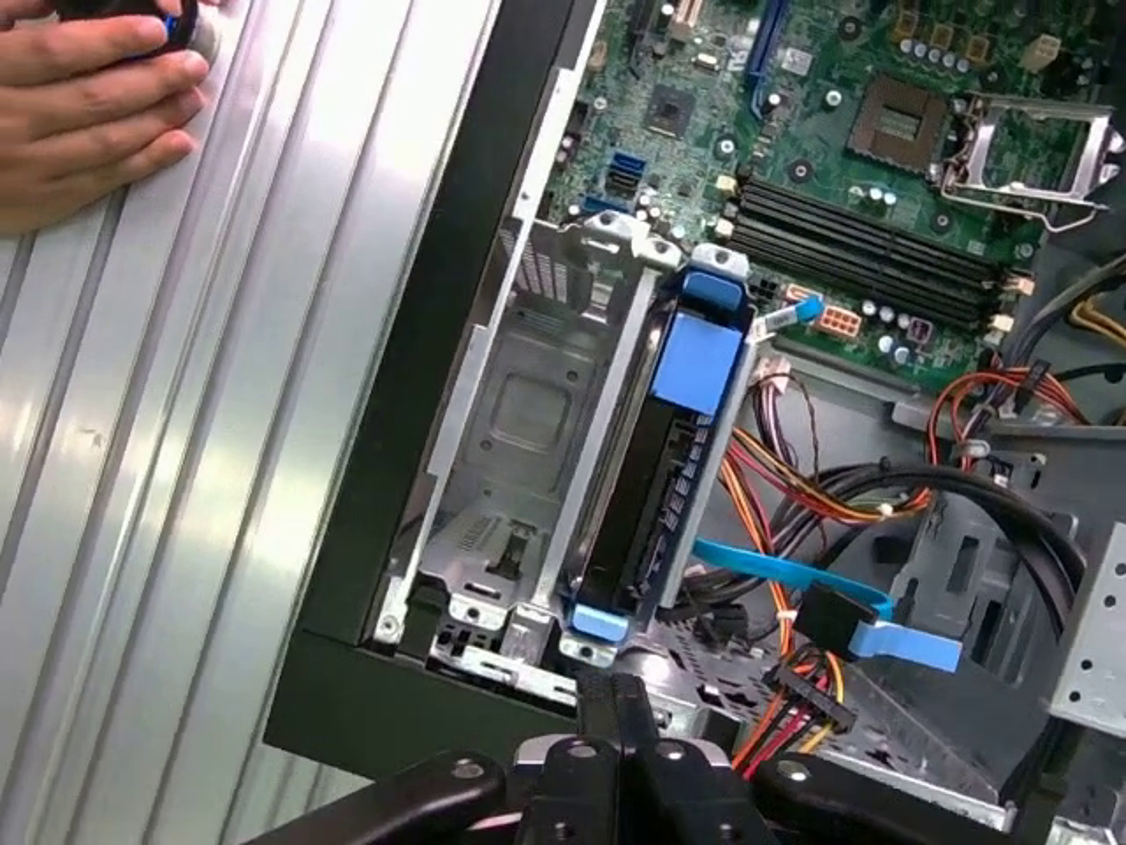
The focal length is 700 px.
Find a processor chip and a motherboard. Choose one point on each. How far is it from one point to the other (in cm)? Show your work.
Processor chip: pixel (898, 131), depth ≈ 34.3 cm
Motherboard: pixel (799, 132), depth ≈ 34.4 cm
Gap in the image plane ≈ 4.9 cm
Depth gap = 34.4 - 34.3 = 0.1 cm
Total distance = √(gap in the image plane² + depth gap²) = √(4.9² + 0.1²) = 4.9 cm
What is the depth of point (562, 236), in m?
0.215
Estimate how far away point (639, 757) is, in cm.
11.0
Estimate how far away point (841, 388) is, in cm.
35.7
